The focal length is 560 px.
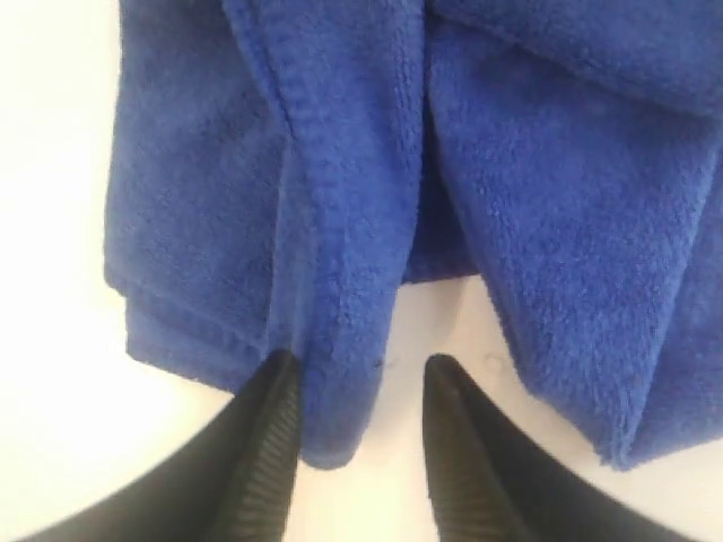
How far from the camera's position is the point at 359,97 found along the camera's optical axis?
0.126 meters

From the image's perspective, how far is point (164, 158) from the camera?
15.6 cm

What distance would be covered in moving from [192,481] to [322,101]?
8.2 cm

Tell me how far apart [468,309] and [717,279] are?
57 millimetres

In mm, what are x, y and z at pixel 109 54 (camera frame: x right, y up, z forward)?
(-78, 60, 174)

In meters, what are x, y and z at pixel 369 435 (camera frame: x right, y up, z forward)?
(0.003, -0.052, 0.154)

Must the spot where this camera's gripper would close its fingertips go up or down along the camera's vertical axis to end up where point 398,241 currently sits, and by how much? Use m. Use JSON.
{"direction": "up", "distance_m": 0.033}

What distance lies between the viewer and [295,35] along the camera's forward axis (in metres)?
0.121

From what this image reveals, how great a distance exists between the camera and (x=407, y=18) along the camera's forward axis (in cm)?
12.3

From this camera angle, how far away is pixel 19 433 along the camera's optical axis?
0.180 m

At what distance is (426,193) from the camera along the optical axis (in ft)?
0.468

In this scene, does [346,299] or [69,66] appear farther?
[69,66]

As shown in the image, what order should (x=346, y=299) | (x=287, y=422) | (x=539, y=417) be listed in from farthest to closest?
(x=539, y=417) > (x=346, y=299) > (x=287, y=422)

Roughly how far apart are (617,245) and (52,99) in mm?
170

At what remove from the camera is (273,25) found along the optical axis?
0.396 feet

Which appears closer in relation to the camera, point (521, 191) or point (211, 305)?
point (521, 191)

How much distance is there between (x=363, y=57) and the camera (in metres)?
0.124

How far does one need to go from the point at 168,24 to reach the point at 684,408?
0.161 meters

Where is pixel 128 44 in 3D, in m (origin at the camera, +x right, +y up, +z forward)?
(-0.066, 0.058, 0.160)

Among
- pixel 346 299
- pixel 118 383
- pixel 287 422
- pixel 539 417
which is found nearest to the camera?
pixel 287 422

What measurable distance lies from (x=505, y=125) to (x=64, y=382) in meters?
0.152

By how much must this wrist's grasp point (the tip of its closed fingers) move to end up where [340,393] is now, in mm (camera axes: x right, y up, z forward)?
(-4, -1, 5)

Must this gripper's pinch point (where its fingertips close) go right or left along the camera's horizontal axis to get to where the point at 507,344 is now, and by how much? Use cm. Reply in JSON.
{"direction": "right", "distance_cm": 3.7}

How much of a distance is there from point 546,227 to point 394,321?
0.050 m

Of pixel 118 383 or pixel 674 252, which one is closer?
pixel 674 252

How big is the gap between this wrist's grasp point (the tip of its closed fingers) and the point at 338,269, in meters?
0.028

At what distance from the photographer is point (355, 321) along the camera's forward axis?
0.122m
